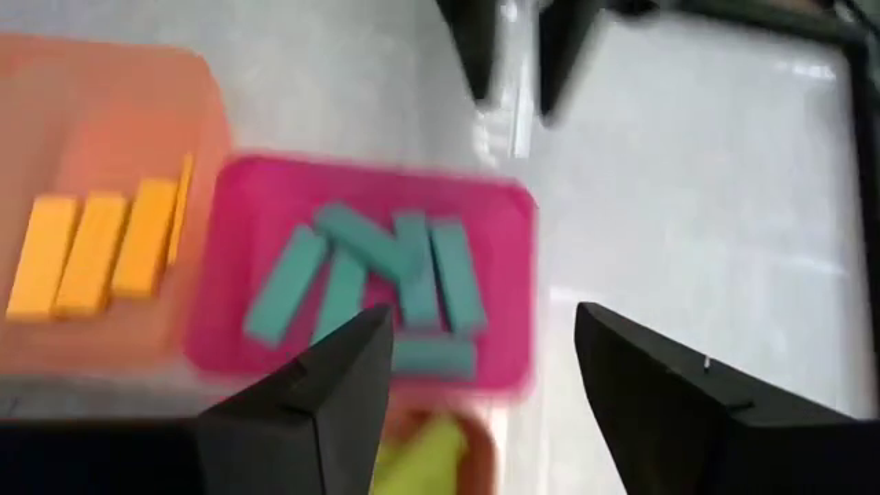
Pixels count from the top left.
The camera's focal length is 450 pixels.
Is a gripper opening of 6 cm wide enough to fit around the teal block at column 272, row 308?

Yes

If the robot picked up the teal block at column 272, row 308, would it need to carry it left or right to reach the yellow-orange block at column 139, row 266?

left

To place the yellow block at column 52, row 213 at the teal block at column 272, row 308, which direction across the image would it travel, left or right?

right

